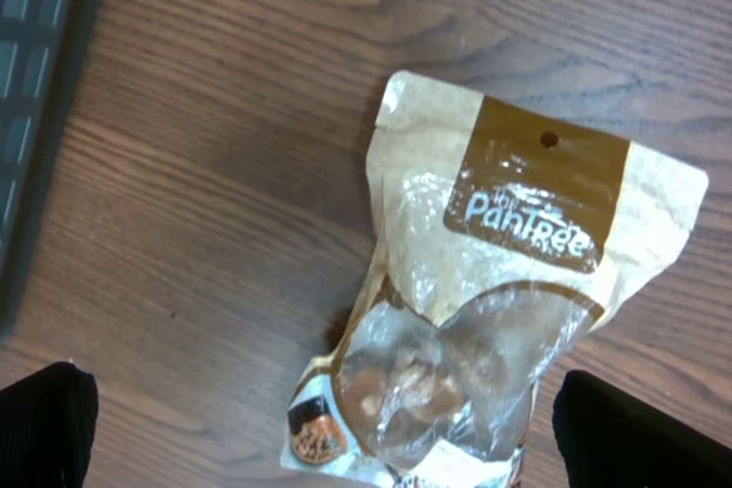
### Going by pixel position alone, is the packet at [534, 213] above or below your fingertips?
above

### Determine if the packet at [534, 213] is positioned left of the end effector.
nope

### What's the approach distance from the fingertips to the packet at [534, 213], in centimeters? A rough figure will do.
12 centimeters

